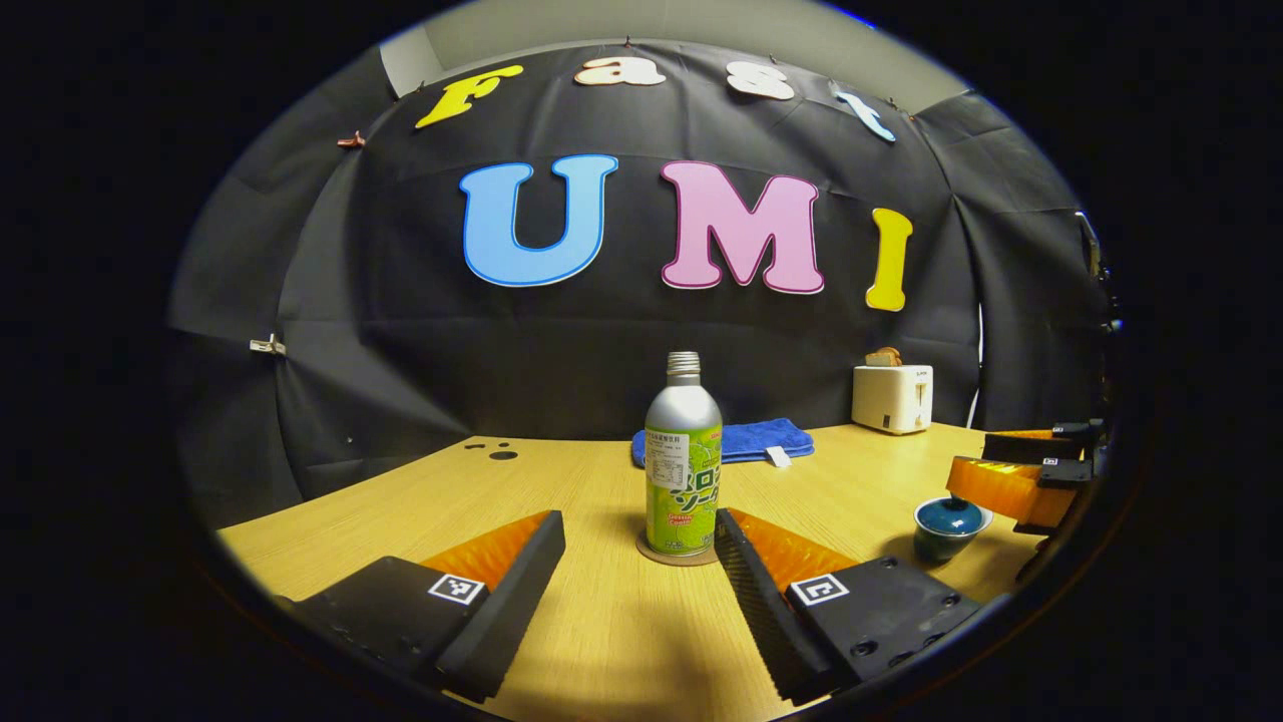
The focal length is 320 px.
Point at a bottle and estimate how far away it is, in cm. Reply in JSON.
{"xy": [684, 417], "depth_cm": 23.4}
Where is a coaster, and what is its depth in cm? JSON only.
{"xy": [706, 558], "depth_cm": 22.9}
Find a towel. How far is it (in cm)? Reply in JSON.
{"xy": [746, 437], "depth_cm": 57.7}
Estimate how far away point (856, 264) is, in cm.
58.9
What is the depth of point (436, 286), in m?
0.546
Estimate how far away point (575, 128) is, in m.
0.498
